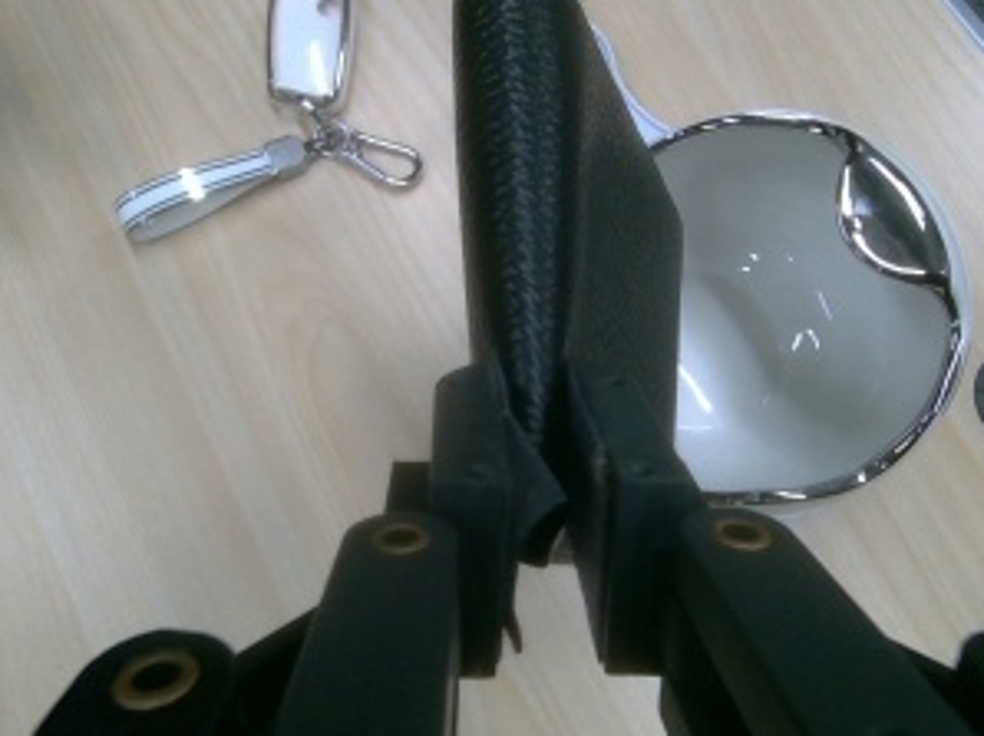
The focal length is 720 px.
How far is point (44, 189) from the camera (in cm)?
34.0
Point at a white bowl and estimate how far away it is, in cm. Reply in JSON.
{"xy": [823, 295], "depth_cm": 25.6}
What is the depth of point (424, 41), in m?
0.350
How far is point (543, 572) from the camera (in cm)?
28.9
